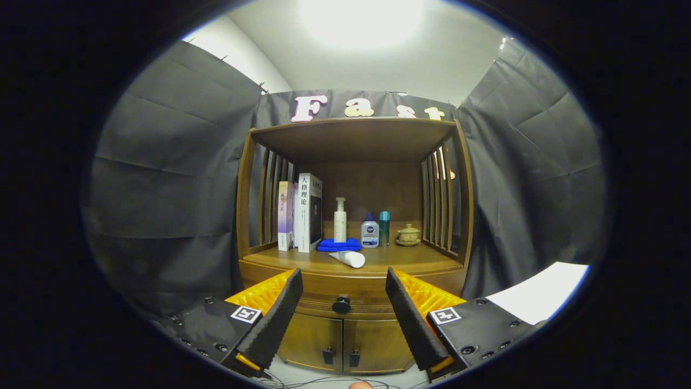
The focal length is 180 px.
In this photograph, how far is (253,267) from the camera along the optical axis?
13.61 inches

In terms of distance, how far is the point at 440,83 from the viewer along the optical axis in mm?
2005

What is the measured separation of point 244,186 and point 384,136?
41.0 cm

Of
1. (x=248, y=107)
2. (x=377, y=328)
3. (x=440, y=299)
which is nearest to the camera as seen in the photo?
(x=440, y=299)

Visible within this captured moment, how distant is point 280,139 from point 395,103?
61.05 inches

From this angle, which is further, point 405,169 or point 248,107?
point 248,107

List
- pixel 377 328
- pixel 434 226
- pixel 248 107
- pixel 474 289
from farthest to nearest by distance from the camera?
pixel 248 107 → pixel 474 289 → pixel 434 226 → pixel 377 328

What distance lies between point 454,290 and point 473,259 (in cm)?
95.8

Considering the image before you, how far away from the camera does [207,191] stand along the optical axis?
0.72 meters

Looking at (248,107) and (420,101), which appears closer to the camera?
(248,107)

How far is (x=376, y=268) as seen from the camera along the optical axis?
0.37m

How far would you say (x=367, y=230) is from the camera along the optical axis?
0.58m

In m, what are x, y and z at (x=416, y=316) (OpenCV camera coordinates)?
(0.035, 0.070, 0.070)

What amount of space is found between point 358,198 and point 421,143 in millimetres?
340

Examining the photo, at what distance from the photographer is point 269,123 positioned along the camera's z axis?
1335 millimetres

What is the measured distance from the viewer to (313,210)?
1.801 feet

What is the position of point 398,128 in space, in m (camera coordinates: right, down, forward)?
(0.128, -0.223, 0.421)

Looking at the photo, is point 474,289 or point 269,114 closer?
point 474,289

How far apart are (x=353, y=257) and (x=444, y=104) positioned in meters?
2.16

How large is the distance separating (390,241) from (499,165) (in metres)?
1.14

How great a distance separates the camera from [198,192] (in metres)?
0.66

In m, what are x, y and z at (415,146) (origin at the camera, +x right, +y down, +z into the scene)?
(0.216, -0.209, 0.535)

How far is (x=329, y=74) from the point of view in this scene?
223.3cm
